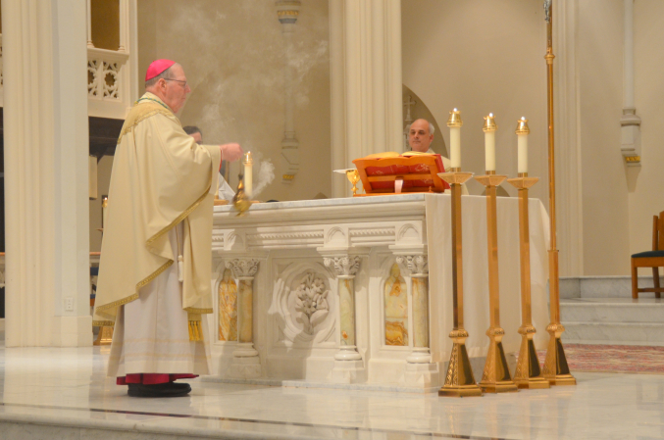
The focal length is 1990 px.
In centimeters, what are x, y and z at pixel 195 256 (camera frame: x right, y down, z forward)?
(-66, 18, 959)

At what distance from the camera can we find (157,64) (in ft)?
33.5

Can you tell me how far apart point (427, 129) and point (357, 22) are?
282 inches

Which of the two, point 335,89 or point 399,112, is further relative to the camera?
point 335,89

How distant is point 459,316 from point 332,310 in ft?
4.38

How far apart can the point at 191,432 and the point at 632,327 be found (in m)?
9.92

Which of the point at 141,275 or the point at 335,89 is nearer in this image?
the point at 141,275

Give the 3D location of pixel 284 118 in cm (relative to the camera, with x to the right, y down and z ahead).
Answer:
(-78, -169, 3301)

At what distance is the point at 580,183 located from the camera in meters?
27.2

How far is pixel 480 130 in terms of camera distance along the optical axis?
3003cm

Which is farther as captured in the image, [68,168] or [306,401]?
[68,168]

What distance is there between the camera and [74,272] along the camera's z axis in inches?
691

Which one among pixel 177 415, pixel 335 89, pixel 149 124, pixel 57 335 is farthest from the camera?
pixel 335 89

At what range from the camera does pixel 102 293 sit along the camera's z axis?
31.5 ft

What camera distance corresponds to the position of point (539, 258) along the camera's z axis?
10825 millimetres

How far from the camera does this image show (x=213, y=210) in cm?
1045

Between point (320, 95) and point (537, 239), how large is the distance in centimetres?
2314

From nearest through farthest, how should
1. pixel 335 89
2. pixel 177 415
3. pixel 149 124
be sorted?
pixel 177 415, pixel 149 124, pixel 335 89

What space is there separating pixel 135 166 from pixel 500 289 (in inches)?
83.8

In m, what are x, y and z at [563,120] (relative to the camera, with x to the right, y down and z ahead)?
(3.16, -1.37, 27.25)

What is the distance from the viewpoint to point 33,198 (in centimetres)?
1746

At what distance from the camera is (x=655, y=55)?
2823cm

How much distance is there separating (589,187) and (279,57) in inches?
305
